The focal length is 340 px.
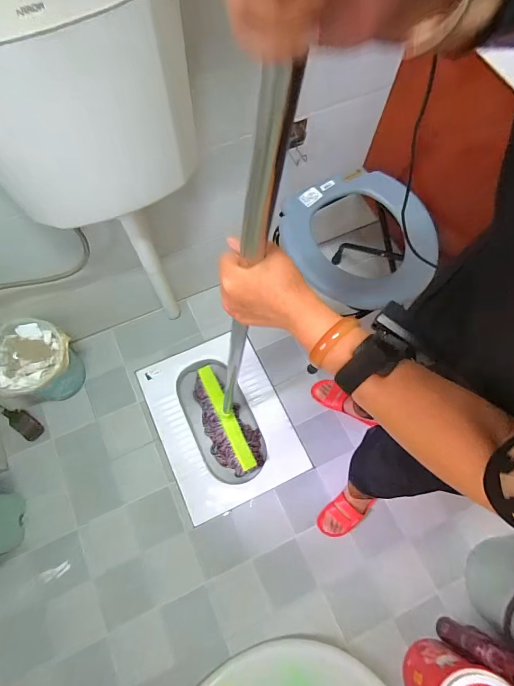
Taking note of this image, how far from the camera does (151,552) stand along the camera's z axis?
3.300 feet

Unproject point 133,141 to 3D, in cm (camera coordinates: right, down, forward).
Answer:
(-23.1, -37.4, 66.1)

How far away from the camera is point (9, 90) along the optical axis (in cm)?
52.9

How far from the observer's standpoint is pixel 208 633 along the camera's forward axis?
0.91m

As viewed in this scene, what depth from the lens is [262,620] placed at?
0.92 metres

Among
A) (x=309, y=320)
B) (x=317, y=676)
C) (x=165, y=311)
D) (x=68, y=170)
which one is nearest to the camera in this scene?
(x=309, y=320)

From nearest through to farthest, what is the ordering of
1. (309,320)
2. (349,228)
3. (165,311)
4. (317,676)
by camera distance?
1. (309,320)
2. (317,676)
3. (165,311)
4. (349,228)

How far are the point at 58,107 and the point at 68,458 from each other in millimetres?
975

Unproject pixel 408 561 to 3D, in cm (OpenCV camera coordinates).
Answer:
(45.3, 65.7, 101.2)

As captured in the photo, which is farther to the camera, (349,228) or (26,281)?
(349,228)

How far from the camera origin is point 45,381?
0.99 metres

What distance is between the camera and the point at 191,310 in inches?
51.96

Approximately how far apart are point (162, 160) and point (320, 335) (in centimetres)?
57.3

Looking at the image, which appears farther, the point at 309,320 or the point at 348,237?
the point at 348,237

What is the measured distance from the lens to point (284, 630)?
2.964 feet

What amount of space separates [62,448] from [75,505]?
19.1 cm

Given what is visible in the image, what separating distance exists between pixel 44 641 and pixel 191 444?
2.190 feet

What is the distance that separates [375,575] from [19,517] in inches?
43.34

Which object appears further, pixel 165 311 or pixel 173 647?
pixel 165 311

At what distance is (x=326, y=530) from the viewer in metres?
1.01

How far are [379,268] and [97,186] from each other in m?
1.09

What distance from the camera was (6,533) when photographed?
973 mm

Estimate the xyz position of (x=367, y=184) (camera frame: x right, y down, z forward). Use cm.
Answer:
(30.0, -42.7, 98.1)
